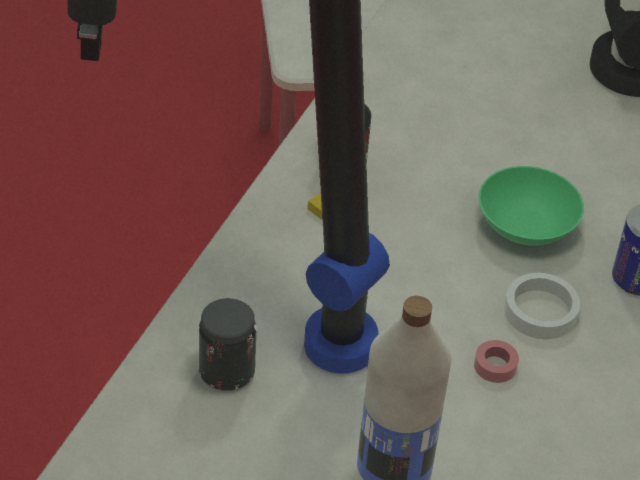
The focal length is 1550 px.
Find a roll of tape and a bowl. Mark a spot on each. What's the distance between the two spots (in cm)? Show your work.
Roll of tape: at (537, 325), depth ≈ 197.7 cm
Bowl: at (530, 204), depth ≈ 216.3 cm
Offset in the image plane ≈ 16.0 cm
Depth offset = 216.3 - 197.7 = 18.6 cm
Total distance = √(offset in the image plane² + depth offset²) = √(16.0² + 18.6²) = 24.5 cm
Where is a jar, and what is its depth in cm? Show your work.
Position in the image: (227, 344)
Edge pixels: (228, 298), (228, 390)
Size in the image = 390 - 298 = 92 px
Actual size ≈ 11.6 cm
Distance = focal length × actual size / size in the image = 1550 × 11.6 / 92 = 195.4 cm
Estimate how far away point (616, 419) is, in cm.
190.6
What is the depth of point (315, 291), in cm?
186.2
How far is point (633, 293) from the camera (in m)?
2.050
